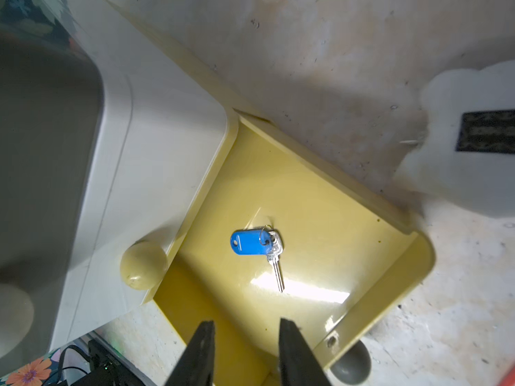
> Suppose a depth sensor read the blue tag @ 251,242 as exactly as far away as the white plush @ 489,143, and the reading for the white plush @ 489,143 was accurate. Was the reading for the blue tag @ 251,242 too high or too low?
Too low.
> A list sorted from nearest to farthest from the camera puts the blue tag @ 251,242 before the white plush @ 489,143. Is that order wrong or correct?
Wrong.
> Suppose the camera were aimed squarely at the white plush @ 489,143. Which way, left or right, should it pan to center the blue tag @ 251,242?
Left.
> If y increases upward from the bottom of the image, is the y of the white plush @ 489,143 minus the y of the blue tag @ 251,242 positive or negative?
Positive.
